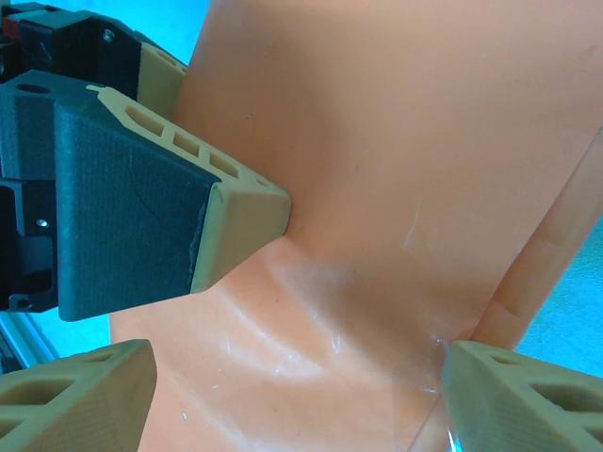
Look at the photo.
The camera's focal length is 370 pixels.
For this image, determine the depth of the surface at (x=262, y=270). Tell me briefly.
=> 0.127m or so.
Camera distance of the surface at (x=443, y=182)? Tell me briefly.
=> 0.094m from the camera.
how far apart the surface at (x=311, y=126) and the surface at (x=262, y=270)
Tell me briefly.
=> About 0.050m apart.
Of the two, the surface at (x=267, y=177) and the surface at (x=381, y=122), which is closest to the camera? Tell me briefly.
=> Closer: the surface at (x=381, y=122)
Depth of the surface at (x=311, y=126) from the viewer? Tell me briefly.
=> 0.117m from the camera.
